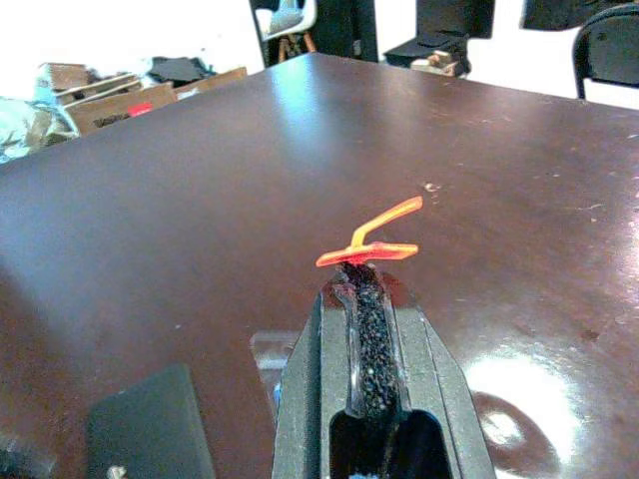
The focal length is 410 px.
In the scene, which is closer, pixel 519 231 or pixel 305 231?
pixel 519 231

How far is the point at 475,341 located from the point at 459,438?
18.8 centimetres

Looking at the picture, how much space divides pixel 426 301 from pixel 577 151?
239 mm

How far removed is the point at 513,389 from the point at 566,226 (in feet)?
0.501

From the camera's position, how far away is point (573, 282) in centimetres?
25.7

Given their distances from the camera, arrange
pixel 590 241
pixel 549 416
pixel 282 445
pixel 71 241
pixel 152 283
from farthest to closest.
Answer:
pixel 71 241 → pixel 152 283 → pixel 590 241 → pixel 549 416 → pixel 282 445

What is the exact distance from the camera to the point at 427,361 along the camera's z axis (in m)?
0.075

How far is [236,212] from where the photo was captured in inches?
16.03

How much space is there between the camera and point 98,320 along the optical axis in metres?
0.305

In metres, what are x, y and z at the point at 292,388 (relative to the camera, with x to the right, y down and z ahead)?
(-0.005, 0.028, 0.072)

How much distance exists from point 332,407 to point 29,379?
0.929ft

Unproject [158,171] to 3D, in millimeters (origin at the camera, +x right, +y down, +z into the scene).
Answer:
(-206, -81, 515)

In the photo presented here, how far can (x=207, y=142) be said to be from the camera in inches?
22.19

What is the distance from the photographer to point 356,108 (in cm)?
57.0

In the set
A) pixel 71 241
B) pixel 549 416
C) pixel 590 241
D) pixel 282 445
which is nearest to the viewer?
pixel 282 445

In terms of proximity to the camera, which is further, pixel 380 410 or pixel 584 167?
pixel 584 167

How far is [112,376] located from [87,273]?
0.135 meters

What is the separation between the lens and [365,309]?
0.285ft

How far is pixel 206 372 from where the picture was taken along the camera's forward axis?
25.1 centimetres

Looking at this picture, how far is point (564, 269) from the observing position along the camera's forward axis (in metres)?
0.267

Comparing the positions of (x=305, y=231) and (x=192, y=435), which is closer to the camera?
(x=192, y=435)

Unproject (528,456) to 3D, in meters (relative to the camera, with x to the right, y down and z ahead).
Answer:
(0.094, 0.100, 0.181)

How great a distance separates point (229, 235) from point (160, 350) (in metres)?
0.132
